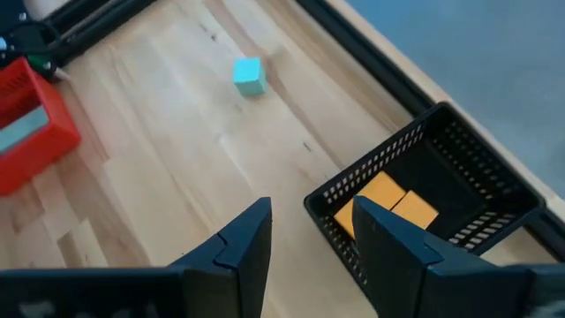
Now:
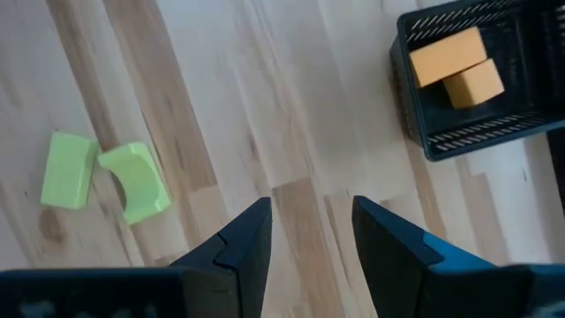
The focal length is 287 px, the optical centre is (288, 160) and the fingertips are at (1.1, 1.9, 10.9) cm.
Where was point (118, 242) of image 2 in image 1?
out of view
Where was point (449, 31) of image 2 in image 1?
[364, 180]
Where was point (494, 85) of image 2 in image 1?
[428, 212]
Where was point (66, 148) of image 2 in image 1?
out of view
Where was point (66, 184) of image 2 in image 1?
out of view
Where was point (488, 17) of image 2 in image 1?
[394, 154]
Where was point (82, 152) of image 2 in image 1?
out of view
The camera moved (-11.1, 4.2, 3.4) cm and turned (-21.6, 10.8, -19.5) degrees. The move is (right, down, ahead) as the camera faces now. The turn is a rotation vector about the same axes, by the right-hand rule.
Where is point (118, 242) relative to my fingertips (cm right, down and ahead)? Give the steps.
In image 1: out of view, so can't triangulate
Estimated depth ≈ 25.9 cm
Right of the camera ≈ -15.6 cm
Down from the camera ≈ 7.5 cm
From the fingertips = (right, down, depth) − fingertips = (-15.6, 7.5, 25.9) − (1.1, 1.9, 10.9) = (-16.7, 5.6, 15.0) cm
If I closed now, would that point be between the fingertips? no
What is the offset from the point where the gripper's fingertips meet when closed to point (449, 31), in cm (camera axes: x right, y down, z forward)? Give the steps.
In image 1: (364, 180)
Lens distortion: small
With the camera's turn undone = (364, 180) rotated by (21.6, -10.8, 19.5) degrees = (318, 88)
Shift in x = 318 − 449 = -131 px
Pixels from centre = 318 − 288 = 30 px
Depth = (focal length × move right − pixels from centre × move ahead) / shift = (287 × (-11.1) − 30 × 3.4) / (-131) = (-3185.7 − 102) / (-131) = -3287.7 / (-131) = 25.1 cm
Right of the camera ≈ 14.3 cm
Down from the camera ≈ -11.4 cm
From the fingertips = (right, down, depth) − fingertips = (14.3, -11.4, 25.1) − (1.1, 1.9, 10.9) = (13.2, -13.3, 14.2) cm
If I closed now, would that point be between the fingertips? no
